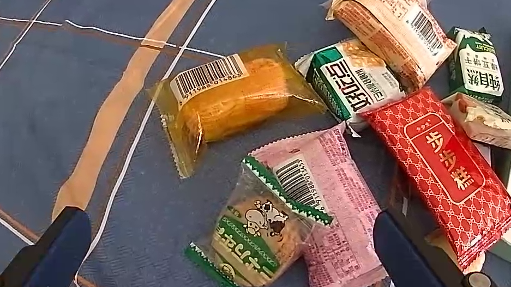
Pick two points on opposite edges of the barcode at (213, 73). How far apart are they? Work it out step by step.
Real size ≈ 4.9 cm
Edges: (172, 91), (242, 62)
Size in the image = √((242 - 172)² + (91 - 62)²) = 76 px
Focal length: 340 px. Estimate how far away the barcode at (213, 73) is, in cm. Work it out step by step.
Depth = focal length × real size / size in the image = 340 × 4.9 / 76 = 21.9 cm
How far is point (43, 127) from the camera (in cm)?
27.3
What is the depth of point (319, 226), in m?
0.17
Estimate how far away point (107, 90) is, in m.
0.28
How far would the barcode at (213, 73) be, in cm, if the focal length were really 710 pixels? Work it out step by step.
Depth = focal length × real size / size in the image = 710 × 4.9 / 76 = 45.8 cm
